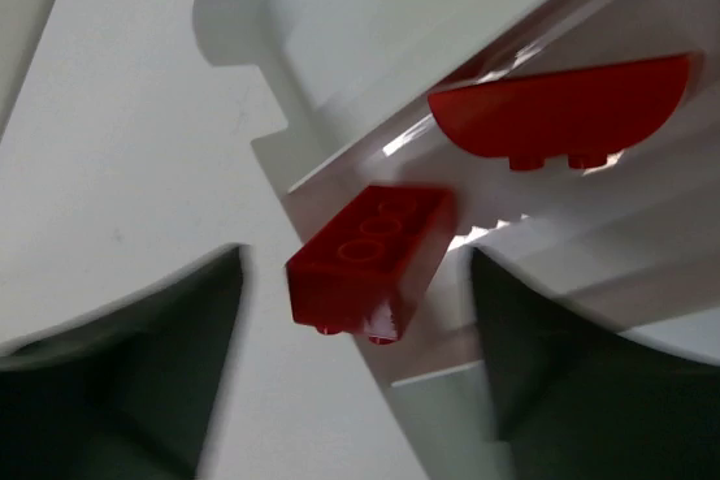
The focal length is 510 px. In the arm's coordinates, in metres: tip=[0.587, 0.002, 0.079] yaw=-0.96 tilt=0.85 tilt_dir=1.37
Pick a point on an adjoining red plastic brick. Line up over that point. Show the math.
Adjoining red plastic brick: pixel (359, 279)
Spot straight below the gripper: (355, 256)
Offset right in the image ≈ 0.022 m
Offset up in the image ≈ 0.008 m (measured in the arm's xy plane; from this camera angle, the point appears below the landing spot)
Image right, in the arm's axes = (cos(yaw), sin(yaw)) = (cos(-0.96), sin(-0.96)) = (0.574, -0.819)
Image up, in the arm's axes = (-sin(yaw), cos(yaw)) = (0.819, 0.574)
Move = offset right × image right + offset up × image up = 0.022 × (0.574, -0.819) + 0.008 × (0.819, 0.574) = (0.019, -0.013) m
Goal = tip + move = (0.587, 0.002) + (0.019, -0.013) = (0.606, -0.011) m
Distance to move = √(0.019² + (-0.013)²) = 0.023 m
Already lined up (within 0.02 m)? 0.023 ≥ 0.02, so no
